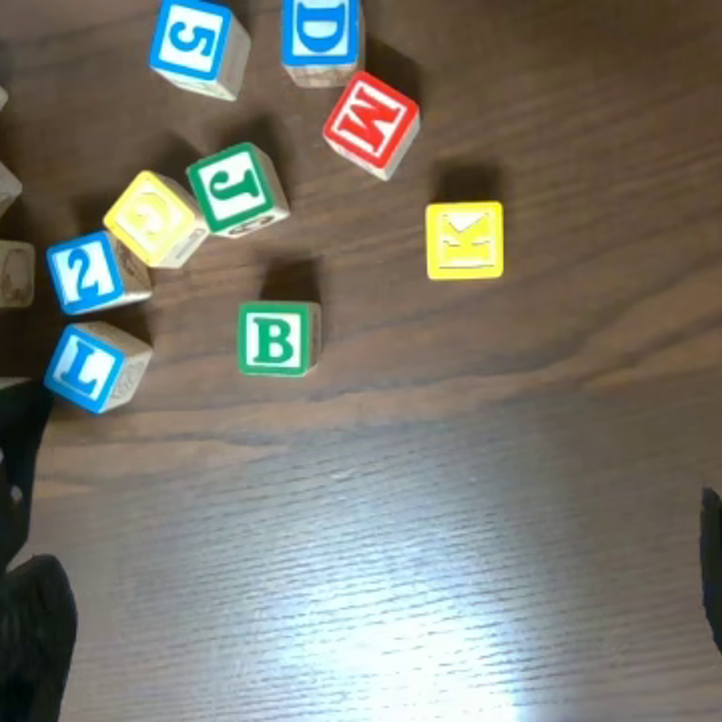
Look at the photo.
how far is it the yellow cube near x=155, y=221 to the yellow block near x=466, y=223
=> 13.0 cm
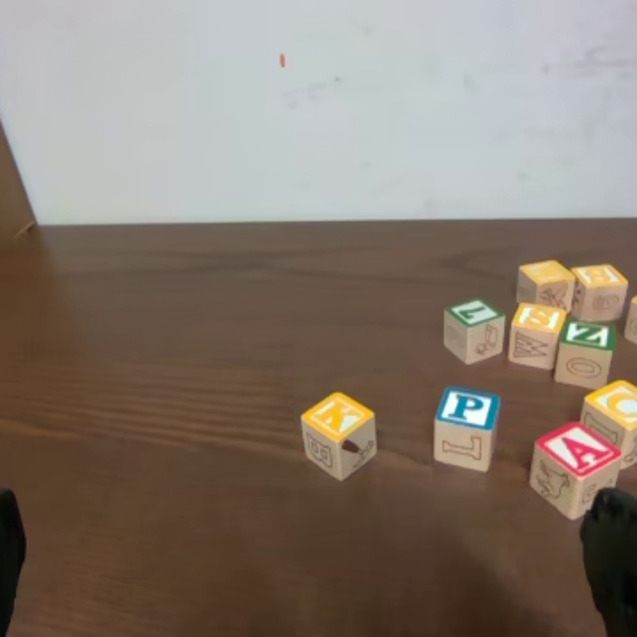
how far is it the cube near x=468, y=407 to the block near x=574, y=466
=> 6.0 cm
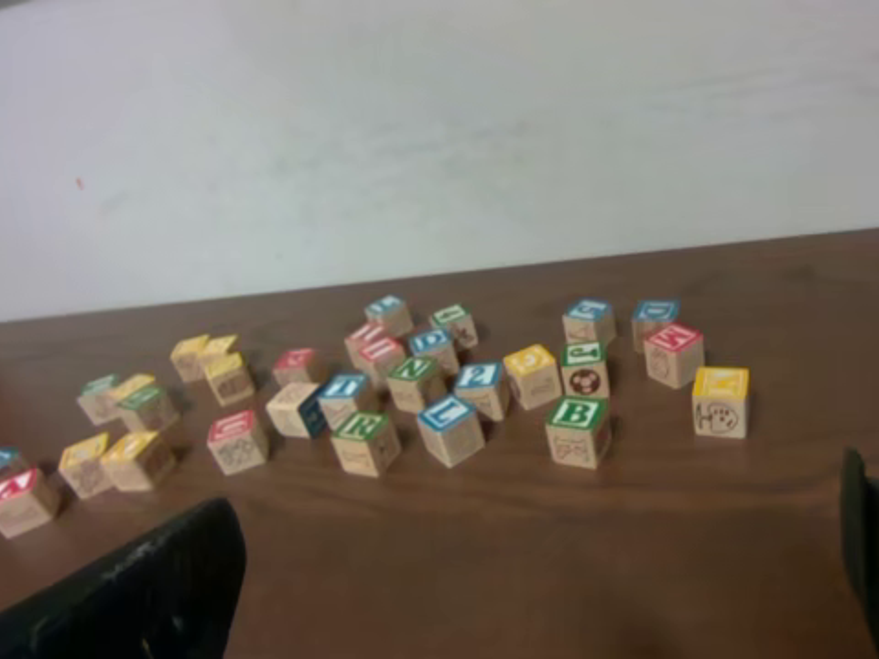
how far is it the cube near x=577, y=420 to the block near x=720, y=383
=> 8.9 cm
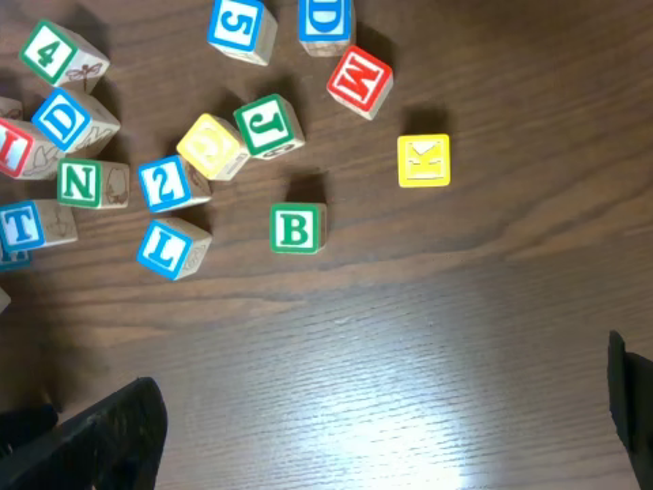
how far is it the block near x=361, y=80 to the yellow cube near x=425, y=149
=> 5.5 cm
